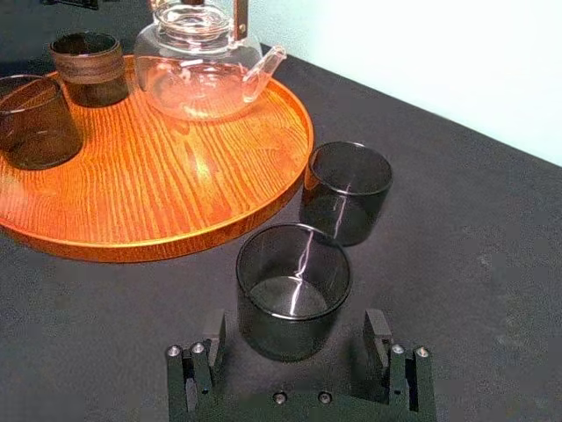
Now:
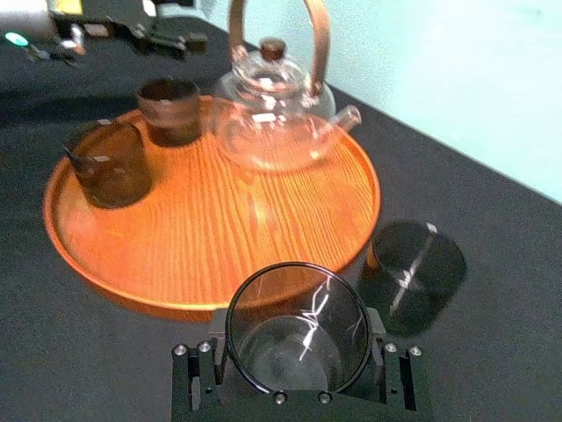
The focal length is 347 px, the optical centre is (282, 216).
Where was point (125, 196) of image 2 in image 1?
[53, 156]
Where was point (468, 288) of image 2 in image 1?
[398, 200]
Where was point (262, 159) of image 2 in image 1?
[195, 108]
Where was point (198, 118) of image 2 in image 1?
[121, 74]
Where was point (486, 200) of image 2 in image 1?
[408, 130]
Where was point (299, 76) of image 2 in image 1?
[223, 19]
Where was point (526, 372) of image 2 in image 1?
[450, 257]
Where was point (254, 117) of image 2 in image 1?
[181, 65]
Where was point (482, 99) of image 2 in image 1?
[395, 39]
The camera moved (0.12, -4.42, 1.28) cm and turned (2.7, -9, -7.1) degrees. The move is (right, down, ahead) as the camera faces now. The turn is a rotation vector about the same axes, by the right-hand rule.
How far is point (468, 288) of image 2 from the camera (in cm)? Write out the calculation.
In image 1: (398, 200)
Lens distortion: small
Corrected for the turn = (398, 200) rotated by (-2.7, 9, 7.1) degrees = (463, 235)
Shift in y = 235 - 288 = -53 px
Pixels from centre = 235 - 216 = 19 px
Depth = (focal length * move down - pixels from centre * move ahead) / shift = (347 * (-4.42) - 19 * 1.28) / (-53) = (-1533.74 - 24.32) / (-53) = -1558.06 / (-53) = 29.4 cm
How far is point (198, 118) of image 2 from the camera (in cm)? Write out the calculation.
In image 1: (121, 74)
Lens distortion: small
Corrected for the turn = (121, 74) rotated by (-2.7, 9, 7.1) degrees = (201, 85)
Shift in y = 85 - 118 = -33 px
Pixels from centre = 85 - 216 = -131 px
Depth = (focal length * move down - pixels from centre * move ahead) / shift = (347 * (-4.42) - (-131) * 1.28) / (-33) = (-1533.74 - (-167.68)) / (-33) = -1366.06 / (-33) = 41.4 cm
